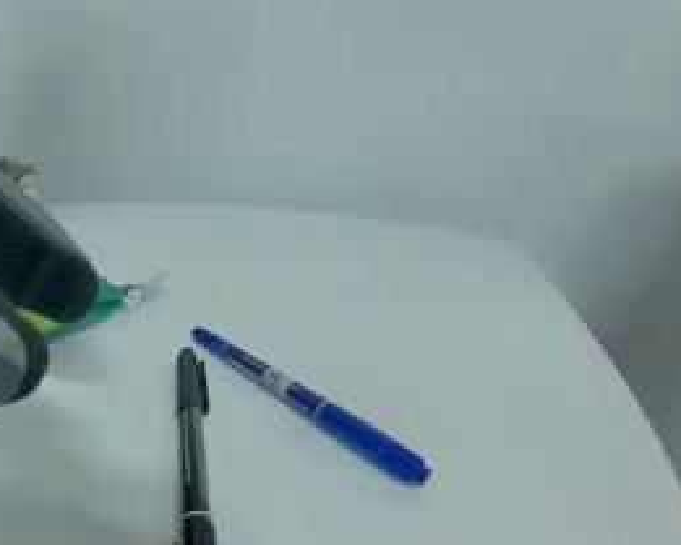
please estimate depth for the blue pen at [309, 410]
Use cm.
The camera is 16.3 cm from the blue pen at [309, 410].
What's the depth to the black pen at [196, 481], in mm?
116 mm or so.
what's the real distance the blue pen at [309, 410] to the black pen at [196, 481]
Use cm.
Around 6.0 cm.
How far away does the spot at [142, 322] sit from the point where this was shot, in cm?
About 22.2 cm from the camera.
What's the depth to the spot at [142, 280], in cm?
About 27.0 cm from the camera.
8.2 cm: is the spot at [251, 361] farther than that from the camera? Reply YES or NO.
YES
